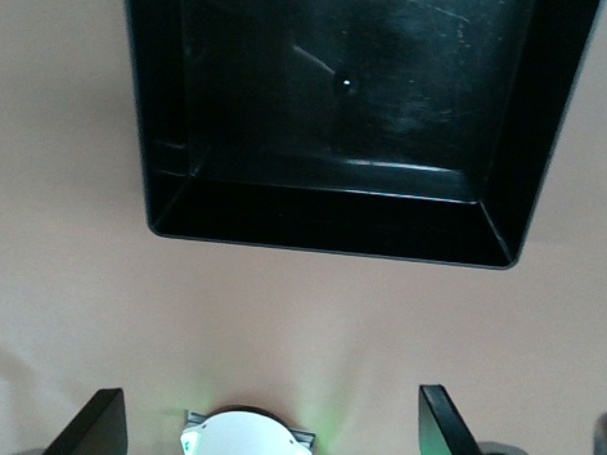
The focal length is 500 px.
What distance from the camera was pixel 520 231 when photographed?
1.372ft

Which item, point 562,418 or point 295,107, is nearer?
point 295,107

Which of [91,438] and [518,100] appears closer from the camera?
[91,438]

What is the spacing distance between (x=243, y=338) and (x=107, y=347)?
7.43 inches

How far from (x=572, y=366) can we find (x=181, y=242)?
49.0 cm

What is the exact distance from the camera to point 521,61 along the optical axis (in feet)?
1.411

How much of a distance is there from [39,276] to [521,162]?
558mm

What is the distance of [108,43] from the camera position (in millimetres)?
458

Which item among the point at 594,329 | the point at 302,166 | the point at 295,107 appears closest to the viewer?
the point at 295,107

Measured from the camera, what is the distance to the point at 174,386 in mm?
689

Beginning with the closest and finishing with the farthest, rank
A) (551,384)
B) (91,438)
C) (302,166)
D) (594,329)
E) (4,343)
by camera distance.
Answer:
(91,438), (302,166), (594,329), (551,384), (4,343)

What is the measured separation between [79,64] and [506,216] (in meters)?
0.426

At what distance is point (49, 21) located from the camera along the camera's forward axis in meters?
0.452

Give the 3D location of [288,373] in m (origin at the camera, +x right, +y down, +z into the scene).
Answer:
(-0.019, 0.190, 0.654)

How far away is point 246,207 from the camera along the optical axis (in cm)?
48.5

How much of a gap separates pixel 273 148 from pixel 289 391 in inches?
13.58

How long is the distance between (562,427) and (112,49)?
0.704 meters

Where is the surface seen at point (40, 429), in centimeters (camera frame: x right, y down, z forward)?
(-40.6, 31.2, 77.2)

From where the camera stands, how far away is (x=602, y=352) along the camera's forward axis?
1.922 feet

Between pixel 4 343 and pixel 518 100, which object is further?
pixel 4 343

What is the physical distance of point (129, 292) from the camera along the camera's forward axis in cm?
61.1

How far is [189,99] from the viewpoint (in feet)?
1.578

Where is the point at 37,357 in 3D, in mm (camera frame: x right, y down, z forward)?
(-366, 180, 688)
